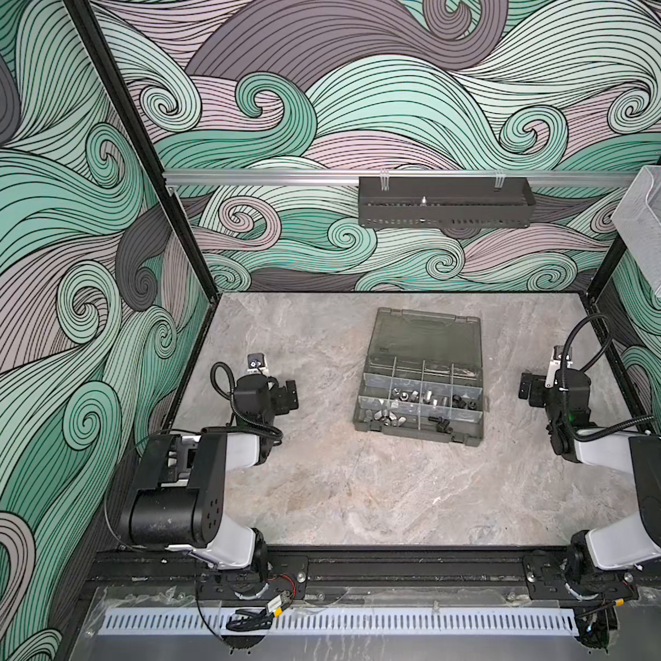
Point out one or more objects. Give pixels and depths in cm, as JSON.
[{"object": "black hex bolt", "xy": [442, 427], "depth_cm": 93.4}, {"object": "white slotted cable duct", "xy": [278, 621], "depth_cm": 71.2}]
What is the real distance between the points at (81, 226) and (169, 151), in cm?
29.9
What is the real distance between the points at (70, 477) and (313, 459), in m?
0.445
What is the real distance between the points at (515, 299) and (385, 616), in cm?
88.2
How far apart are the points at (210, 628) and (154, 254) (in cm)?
79.9
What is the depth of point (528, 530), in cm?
81.1
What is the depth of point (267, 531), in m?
0.812
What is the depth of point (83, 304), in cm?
75.1
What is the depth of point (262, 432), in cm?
71.6
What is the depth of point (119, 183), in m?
0.849
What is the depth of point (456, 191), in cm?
97.0
